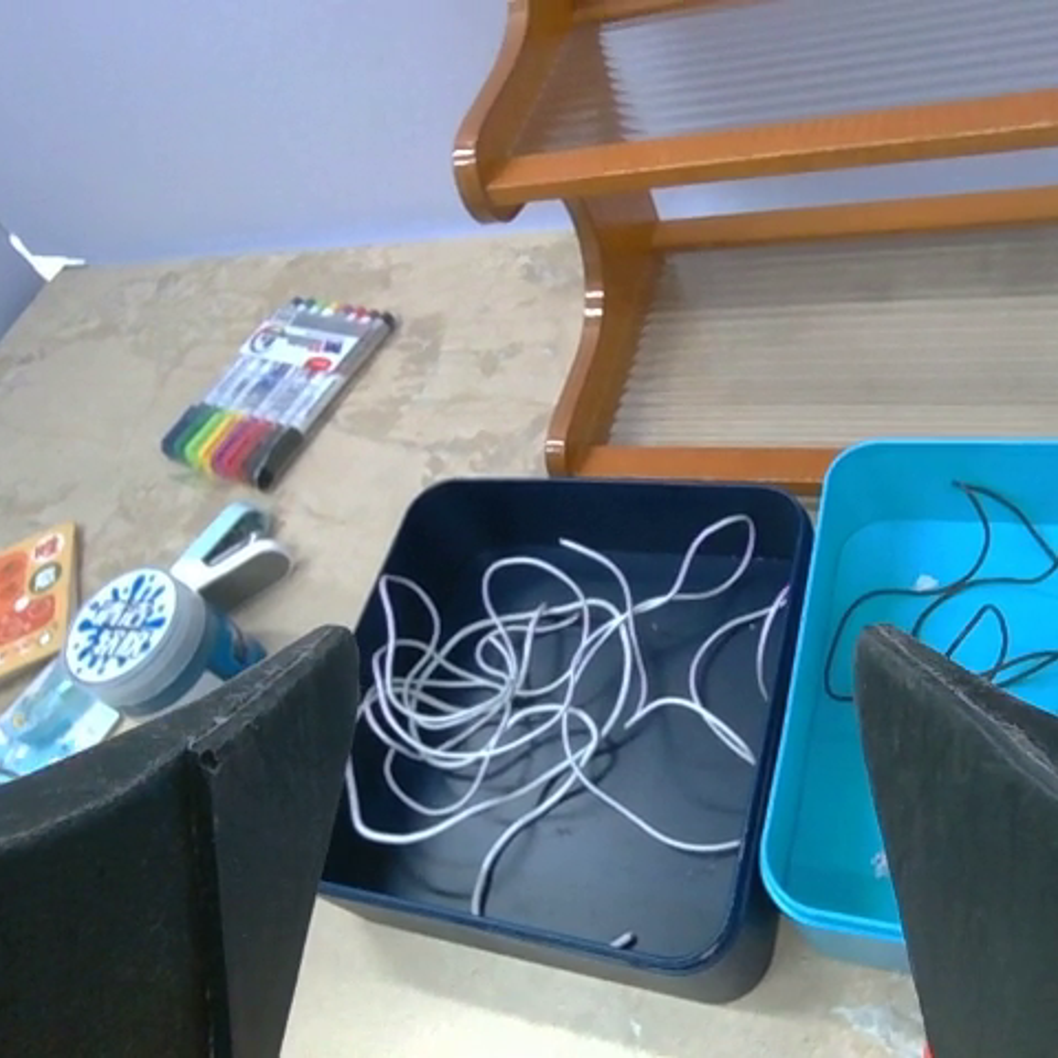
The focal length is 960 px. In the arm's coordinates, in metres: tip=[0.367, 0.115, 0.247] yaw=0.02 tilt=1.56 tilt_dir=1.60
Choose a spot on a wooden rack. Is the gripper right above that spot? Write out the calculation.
Wooden rack: at (1028, 199)
Where the gripper would land: (830, 994)
Error right in the image ≈ 0.152 m
Error up in the image ≈ 0.346 m
Image right, in the arm's axes = (cos(yaw), sin(yaw)) = (cos(0.02), sin(0.02)) = (1.000, 0.020)
Image up, in the arm's axes = (-sin(yaw), cos(yaw)) = (-0.020, 1.000)
Move = error right · image right + error up · image up = 0.152 · (1.000, 0.020) + 0.346 · (-0.020, 1.000) = (0.145, 0.349) m
New position = tip + move = (0.367, 0.115) + (0.145, 0.349) = (0.512, 0.464) m
Length of the move = √(0.145² + 0.349²) = 0.378 m
Lined up (within 0.02 m)? 0.378 ≥ 0.02, so no
